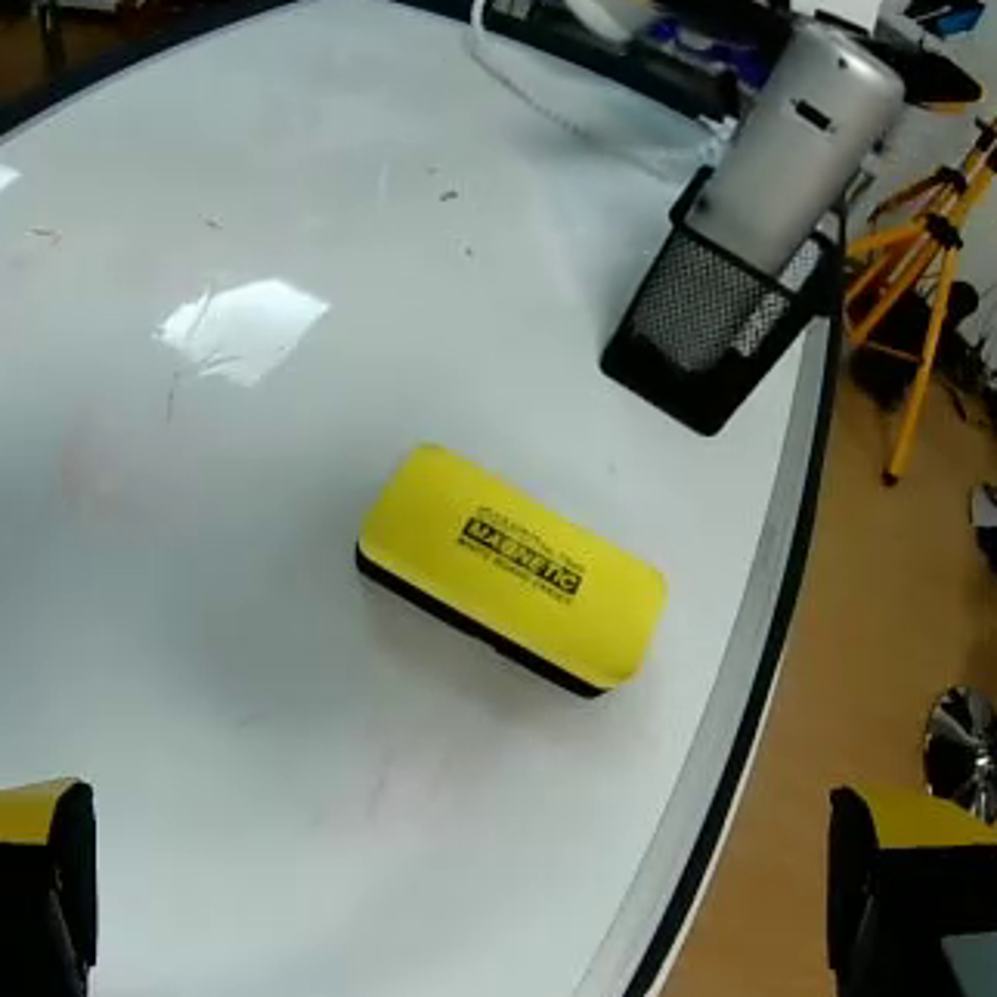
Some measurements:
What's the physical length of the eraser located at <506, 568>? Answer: ~0.109 m.
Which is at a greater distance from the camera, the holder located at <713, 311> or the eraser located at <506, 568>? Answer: The holder.
